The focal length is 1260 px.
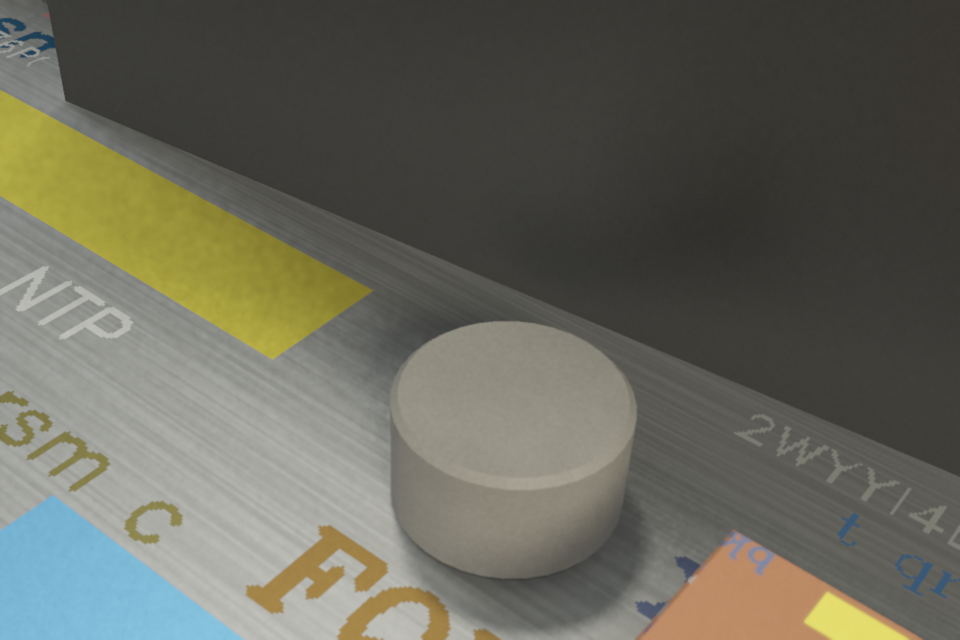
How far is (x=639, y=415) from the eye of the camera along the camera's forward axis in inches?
9.79

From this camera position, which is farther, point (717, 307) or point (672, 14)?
point (717, 307)

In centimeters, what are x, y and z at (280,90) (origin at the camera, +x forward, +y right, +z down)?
(28.7, -4.6, -5.2)

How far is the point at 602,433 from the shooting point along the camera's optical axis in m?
0.209

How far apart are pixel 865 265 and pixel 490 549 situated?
0.278 ft

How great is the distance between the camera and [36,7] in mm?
378

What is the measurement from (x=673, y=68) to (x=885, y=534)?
0.092m

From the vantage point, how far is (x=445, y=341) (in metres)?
0.226

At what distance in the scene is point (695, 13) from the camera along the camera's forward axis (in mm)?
219

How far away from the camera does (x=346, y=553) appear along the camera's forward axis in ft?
0.716

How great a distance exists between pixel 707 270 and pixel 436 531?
0.077 m

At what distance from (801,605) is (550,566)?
0.056 meters

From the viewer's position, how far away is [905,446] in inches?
9.55

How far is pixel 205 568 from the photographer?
0.703ft

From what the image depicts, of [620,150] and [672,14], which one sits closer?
[672,14]

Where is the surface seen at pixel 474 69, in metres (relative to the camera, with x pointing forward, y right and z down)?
(0.253, -0.001, -0.050)
